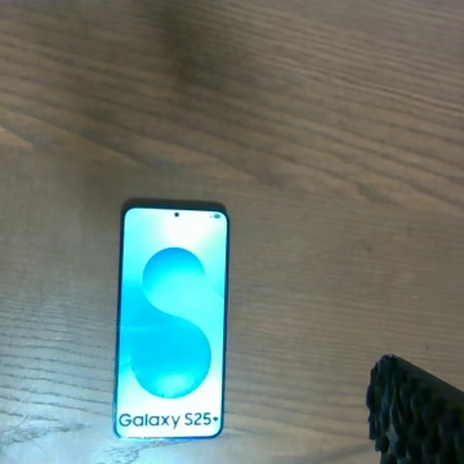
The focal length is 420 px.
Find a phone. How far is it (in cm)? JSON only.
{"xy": [168, 401], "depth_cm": 28.2}
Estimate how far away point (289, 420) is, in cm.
30.2
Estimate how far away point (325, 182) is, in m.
0.315
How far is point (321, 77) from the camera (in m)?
0.319
